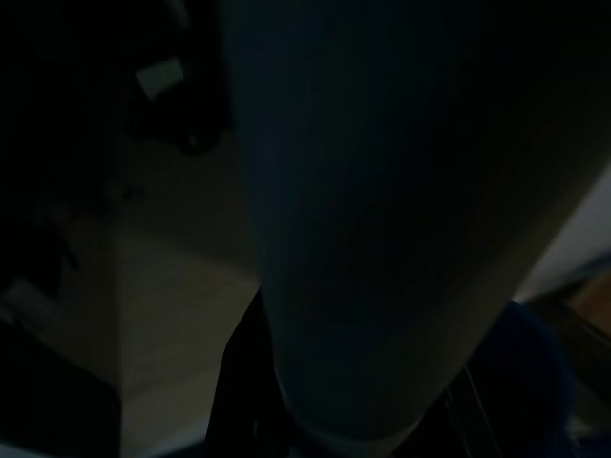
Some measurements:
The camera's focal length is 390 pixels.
- What depth would a depth sensor at the camera report for the surface at (471, 397)? (Unit: millimeters)
- Approximately 64 mm.
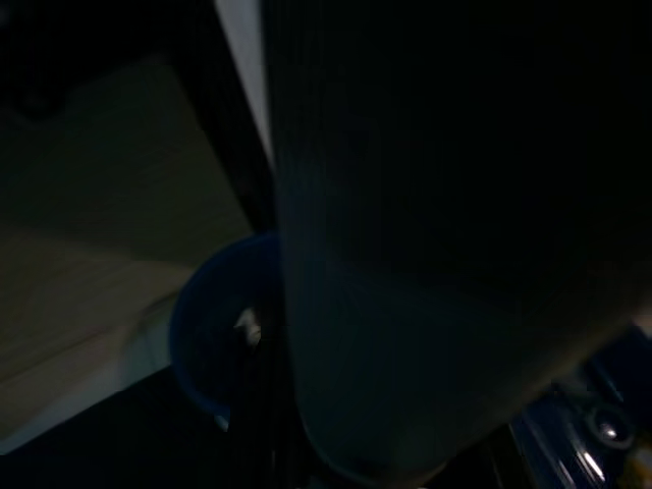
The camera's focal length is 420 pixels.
- What depth would a depth sensor at the camera report for the surface at (122, 262)? (Unit: millimeters)
- Approximately 862 mm.
